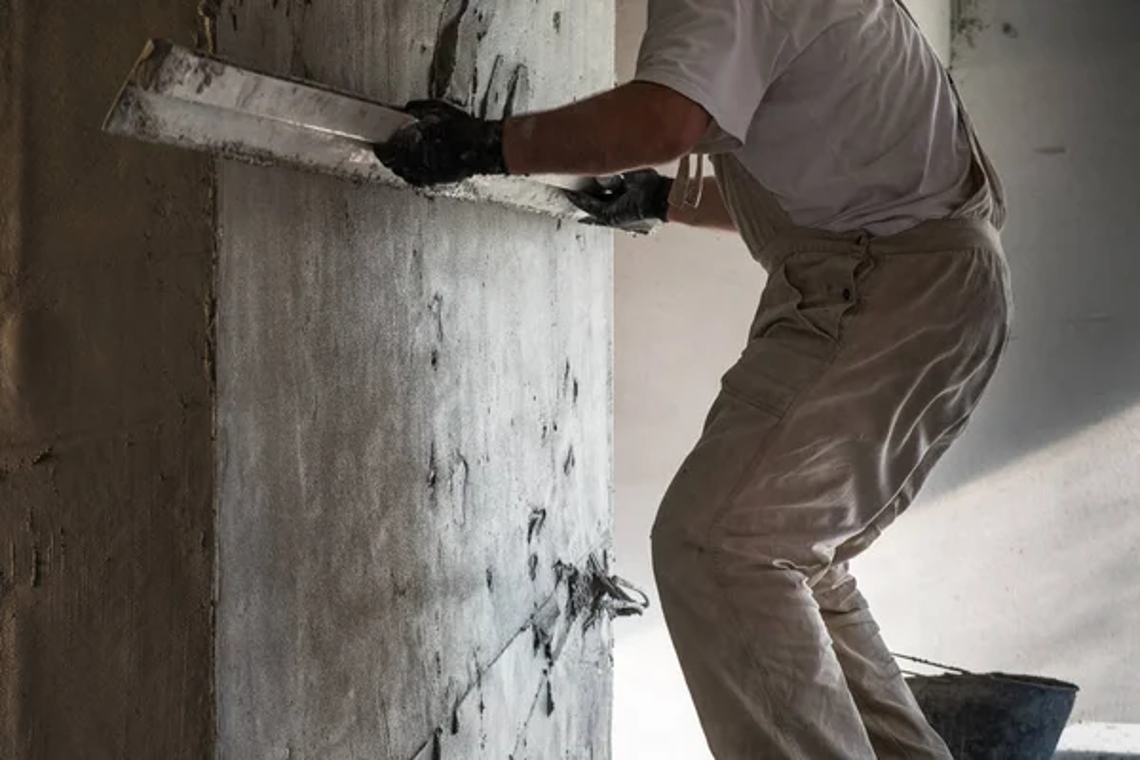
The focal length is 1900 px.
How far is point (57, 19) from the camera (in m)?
2.53
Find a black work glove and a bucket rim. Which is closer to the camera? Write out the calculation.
Black work glove: pixel (443, 145), depth ~ 290.5 cm
Bucket rim: pixel (1006, 679), depth ~ 449.2 cm
Depths: 290.5 < 449.2
Answer: black work glove
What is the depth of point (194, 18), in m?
2.49
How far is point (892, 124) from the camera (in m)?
3.32
